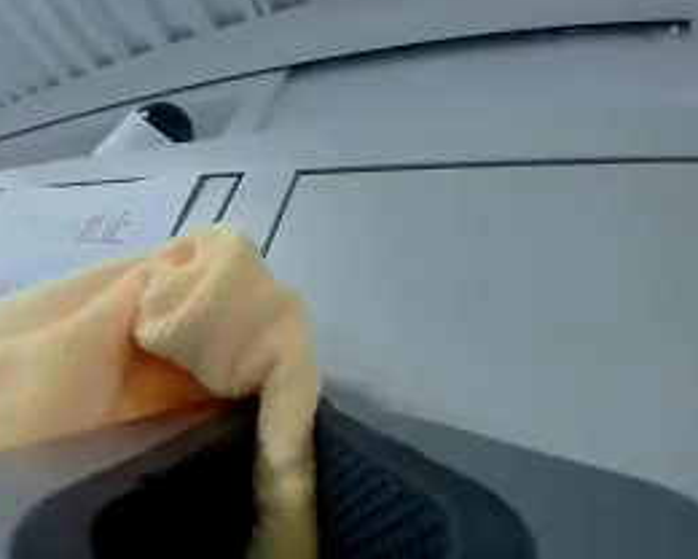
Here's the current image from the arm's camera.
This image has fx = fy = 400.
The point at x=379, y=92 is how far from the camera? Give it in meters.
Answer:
0.979 meters
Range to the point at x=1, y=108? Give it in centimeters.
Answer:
190.6 centimeters
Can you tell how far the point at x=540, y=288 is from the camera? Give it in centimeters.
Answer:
12.3 centimeters
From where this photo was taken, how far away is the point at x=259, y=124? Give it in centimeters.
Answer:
104.1 centimeters
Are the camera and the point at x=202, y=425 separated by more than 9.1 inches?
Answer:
Nope
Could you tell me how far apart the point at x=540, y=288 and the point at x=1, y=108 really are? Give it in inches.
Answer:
122.4 inches
